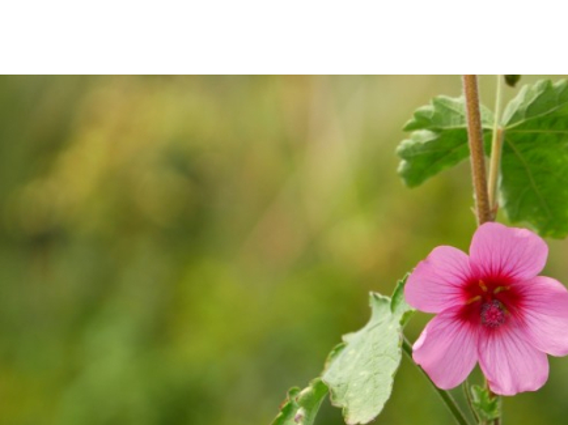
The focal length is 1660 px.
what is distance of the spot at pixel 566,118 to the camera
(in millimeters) 476
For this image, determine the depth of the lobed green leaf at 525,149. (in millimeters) 487
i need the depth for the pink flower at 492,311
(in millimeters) 470
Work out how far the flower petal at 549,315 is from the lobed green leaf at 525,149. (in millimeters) 57
